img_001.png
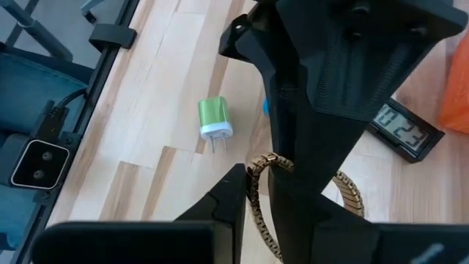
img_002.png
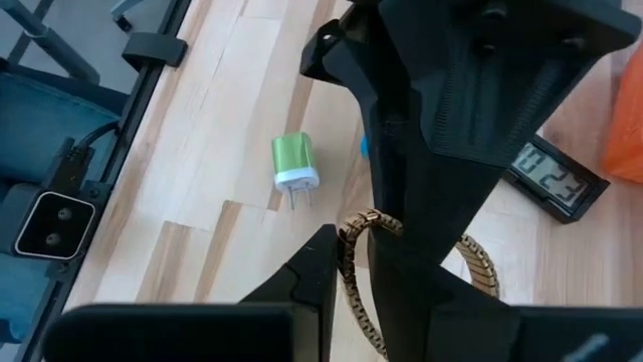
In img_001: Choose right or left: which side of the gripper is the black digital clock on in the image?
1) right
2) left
1)
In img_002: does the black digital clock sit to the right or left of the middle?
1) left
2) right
2)
